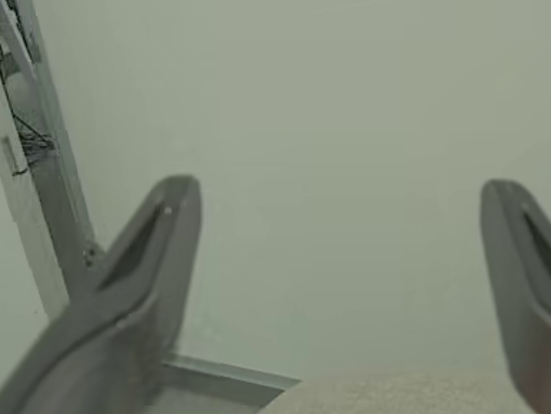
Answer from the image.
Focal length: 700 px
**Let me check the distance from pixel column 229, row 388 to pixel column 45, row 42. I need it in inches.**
roughly 19.4 in

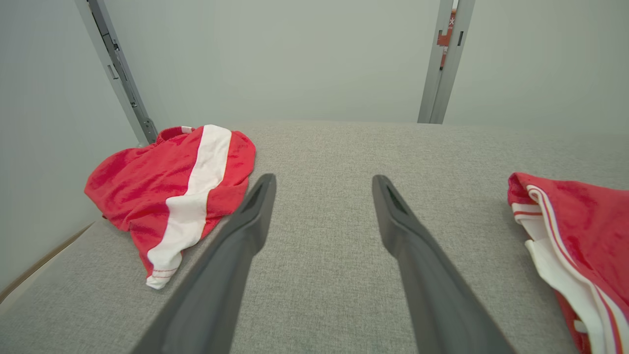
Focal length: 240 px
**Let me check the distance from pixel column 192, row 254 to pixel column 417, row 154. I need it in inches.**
roughly 12.1 in

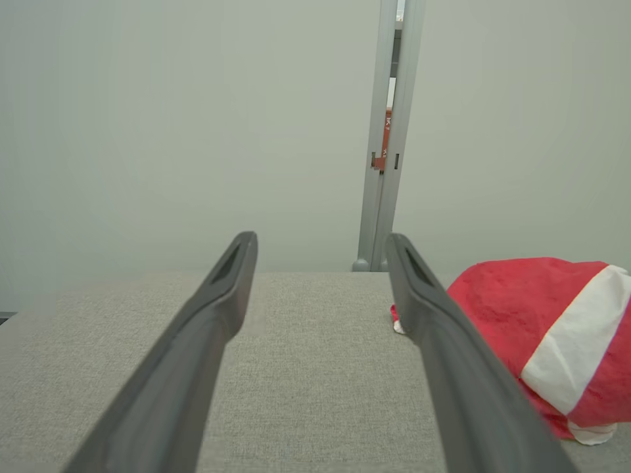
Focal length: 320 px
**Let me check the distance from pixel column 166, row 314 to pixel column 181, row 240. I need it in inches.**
roughly 16.3 in

